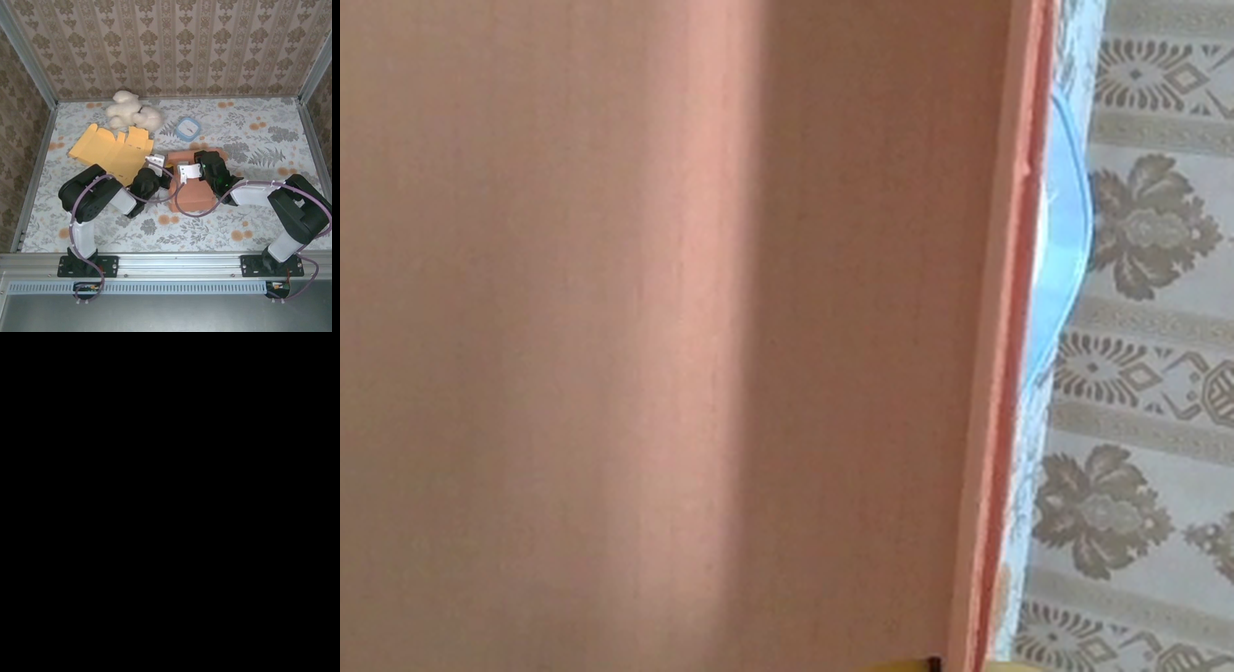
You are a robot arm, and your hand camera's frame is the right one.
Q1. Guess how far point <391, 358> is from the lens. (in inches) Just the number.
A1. 5.6

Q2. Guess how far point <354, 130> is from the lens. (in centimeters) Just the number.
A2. 13.8

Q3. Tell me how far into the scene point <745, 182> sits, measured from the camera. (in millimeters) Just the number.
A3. 121

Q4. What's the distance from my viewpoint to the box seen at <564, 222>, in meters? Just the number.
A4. 0.130

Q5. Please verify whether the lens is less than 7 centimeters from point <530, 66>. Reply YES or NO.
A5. NO

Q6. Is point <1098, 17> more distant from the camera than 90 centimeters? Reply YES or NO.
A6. NO

